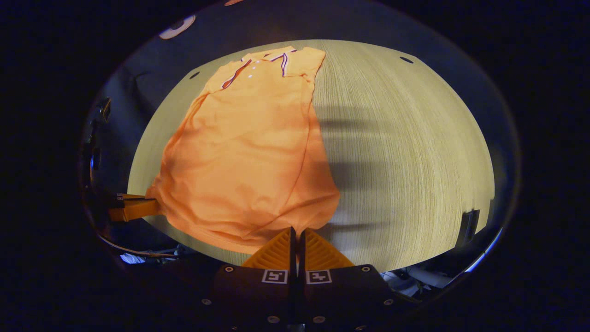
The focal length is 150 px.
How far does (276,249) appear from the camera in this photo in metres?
0.102

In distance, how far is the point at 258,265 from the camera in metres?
0.079

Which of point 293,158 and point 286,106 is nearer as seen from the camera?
point 293,158

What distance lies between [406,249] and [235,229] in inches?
8.55

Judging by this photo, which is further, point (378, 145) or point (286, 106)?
point (286, 106)

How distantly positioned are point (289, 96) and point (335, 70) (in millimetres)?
137

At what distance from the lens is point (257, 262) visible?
0.274ft

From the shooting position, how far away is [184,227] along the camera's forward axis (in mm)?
163

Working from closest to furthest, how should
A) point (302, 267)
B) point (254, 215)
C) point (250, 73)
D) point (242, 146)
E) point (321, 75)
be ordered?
point (302, 267) < point (254, 215) < point (242, 146) < point (321, 75) < point (250, 73)

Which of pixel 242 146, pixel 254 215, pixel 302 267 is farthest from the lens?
pixel 242 146

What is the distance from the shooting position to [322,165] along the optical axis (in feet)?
0.554

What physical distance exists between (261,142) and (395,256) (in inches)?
9.62

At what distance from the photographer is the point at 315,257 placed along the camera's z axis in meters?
0.090

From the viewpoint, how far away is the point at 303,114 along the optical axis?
19.4 centimetres

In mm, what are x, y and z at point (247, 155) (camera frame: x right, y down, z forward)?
(-62, -21, 183)

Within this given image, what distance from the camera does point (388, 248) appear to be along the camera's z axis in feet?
0.415

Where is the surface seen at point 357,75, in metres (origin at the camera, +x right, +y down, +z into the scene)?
(0.123, -0.214, 0.218)

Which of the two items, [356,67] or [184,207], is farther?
[356,67]

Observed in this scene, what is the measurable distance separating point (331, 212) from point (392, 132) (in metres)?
0.150

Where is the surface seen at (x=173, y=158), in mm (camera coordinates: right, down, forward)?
(-221, -22, 197)

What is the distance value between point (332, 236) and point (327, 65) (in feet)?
1.170

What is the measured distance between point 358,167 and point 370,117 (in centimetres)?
9.1

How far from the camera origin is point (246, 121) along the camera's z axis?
20.2 centimetres
